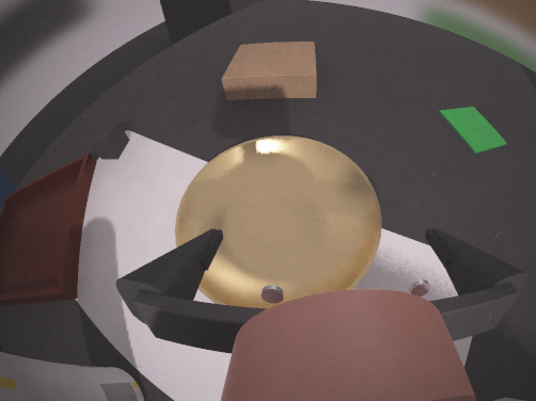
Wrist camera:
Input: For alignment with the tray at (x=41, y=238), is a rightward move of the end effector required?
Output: no
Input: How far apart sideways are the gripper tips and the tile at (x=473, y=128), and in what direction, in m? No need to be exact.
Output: right 0.22 m
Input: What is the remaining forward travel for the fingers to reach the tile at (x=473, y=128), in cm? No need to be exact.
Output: 20 cm
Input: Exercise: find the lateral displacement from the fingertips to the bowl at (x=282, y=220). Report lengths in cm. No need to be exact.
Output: left 3 cm
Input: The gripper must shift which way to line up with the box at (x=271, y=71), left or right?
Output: left
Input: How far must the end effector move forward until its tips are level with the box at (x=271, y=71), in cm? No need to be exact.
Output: 22 cm
